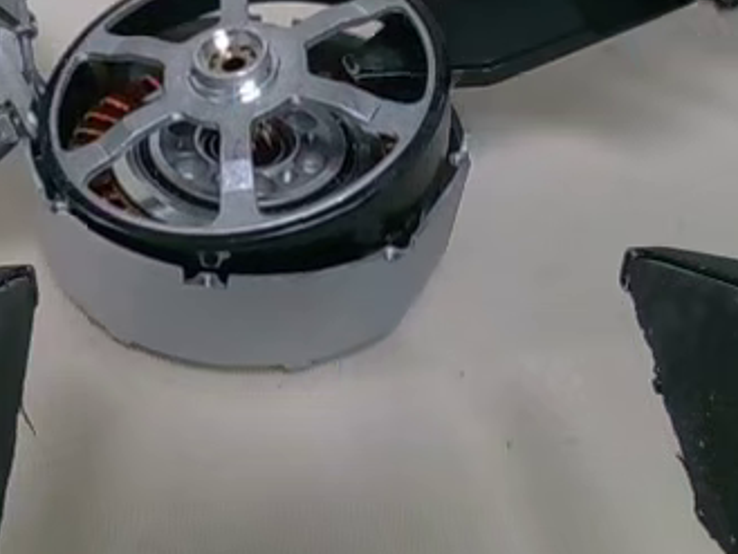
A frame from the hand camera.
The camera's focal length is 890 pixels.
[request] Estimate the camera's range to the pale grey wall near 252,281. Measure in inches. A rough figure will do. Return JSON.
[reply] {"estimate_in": 6}
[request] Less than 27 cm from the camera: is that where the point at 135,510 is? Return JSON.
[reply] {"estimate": true}
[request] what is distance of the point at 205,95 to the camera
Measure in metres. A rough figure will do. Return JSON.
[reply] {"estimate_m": 0.15}
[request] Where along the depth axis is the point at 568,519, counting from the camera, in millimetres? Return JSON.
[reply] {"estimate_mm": 160}
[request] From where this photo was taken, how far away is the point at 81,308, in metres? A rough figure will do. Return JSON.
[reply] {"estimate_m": 0.17}
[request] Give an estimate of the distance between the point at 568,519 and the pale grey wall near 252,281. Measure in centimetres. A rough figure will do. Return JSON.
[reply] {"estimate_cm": 7}
